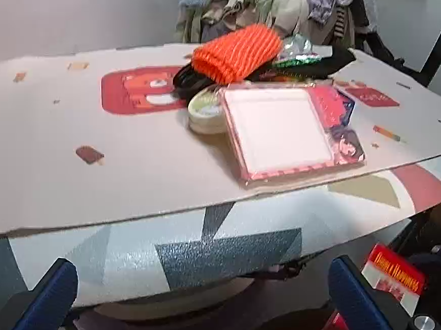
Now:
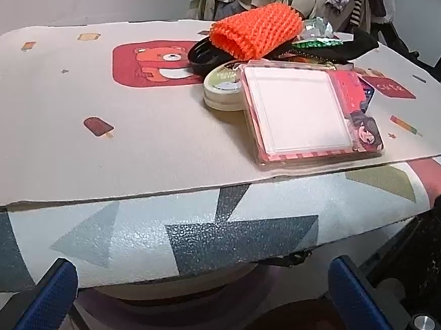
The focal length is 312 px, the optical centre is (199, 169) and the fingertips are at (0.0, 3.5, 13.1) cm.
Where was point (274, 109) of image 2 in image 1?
[255, 129]
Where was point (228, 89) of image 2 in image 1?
[211, 112]
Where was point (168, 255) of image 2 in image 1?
[158, 272]
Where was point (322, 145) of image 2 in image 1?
[304, 161]
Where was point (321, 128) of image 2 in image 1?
[302, 145]
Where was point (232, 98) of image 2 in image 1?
[215, 121]
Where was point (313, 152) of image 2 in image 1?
[295, 168]
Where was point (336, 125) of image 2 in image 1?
[316, 141]
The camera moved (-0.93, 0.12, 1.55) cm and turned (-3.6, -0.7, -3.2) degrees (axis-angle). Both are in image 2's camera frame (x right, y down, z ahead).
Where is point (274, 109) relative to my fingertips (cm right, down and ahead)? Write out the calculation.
Same point in image 1: (255, 129)
Lens distortion: too large to triangulate
Depth by eye ≈ 27.5 cm
Right of the camera ≈ 6.8 cm
Down from the camera ≈ -5.5 cm
From the fingertips = (right, down, depth) − fingertips = (6.8, -5.5, 27.5) − (0.0, 3.5, 13.1) = (6.8, -9.0, 14.4) cm
Between the fingers? no
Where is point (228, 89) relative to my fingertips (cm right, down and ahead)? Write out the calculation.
Same point in image 1: (211, 112)
Lens distortion: small
Without the rotation = (211, 112) rotated by (3.6, 0.7, 3.2) degrees = (219, 92)
Parallax in x = 219 − 228 = -9 px, too small to triangulate
Depth by eye ≈ 30.8 cm
Right of the camera ≈ 2.9 cm
Down from the camera ≈ -8.2 cm
From the fingertips = (right, down, depth) − fingertips = (2.9, -8.2, 30.8) − (0.0, 3.5, 13.1) = (2.9, -11.7, 17.7) cm
Between the fingers? no
